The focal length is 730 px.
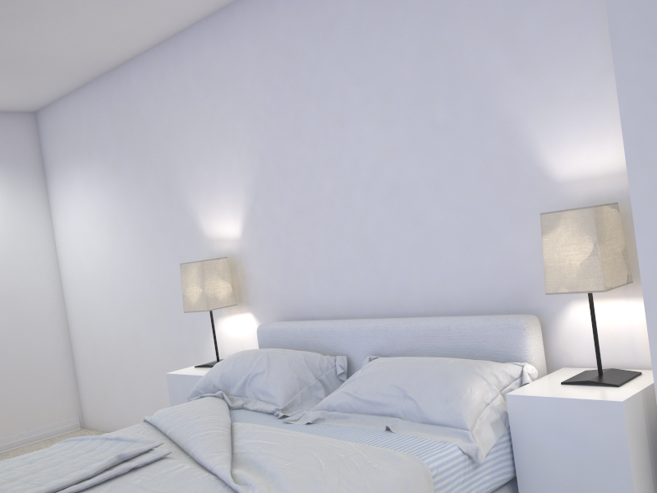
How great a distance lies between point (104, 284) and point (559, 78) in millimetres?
3680

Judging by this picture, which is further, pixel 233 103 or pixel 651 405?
pixel 233 103

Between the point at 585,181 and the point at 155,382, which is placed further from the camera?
the point at 155,382

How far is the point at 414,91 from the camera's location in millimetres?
3069

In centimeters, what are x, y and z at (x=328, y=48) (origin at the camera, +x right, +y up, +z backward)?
(0, 92, -340)

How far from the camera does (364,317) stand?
3.42 meters

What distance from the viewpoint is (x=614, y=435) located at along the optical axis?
215cm

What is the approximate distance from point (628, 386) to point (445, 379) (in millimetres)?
597

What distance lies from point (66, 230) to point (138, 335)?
3.87 feet

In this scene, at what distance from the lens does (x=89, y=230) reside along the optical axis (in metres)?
5.29

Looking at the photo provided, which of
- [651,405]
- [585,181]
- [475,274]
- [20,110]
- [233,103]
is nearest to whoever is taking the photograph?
[651,405]

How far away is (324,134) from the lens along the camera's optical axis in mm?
3475

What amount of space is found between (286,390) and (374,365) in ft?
1.48

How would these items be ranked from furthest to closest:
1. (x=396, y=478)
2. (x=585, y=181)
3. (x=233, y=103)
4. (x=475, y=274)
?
(x=233, y=103) → (x=475, y=274) → (x=585, y=181) → (x=396, y=478)

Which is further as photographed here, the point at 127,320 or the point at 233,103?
the point at 127,320

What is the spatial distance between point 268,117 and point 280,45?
0.36 meters

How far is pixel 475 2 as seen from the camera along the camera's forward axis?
9.24 ft

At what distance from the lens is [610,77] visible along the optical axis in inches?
97.3

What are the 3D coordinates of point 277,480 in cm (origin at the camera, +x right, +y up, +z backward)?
(-14, -65, -202)

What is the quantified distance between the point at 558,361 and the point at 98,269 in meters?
3.60

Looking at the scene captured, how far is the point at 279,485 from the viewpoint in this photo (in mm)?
1990

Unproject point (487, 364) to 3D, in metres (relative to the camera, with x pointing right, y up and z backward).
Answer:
(0.57, -0.42, -2.59)

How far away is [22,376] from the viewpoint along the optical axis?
5453 mm
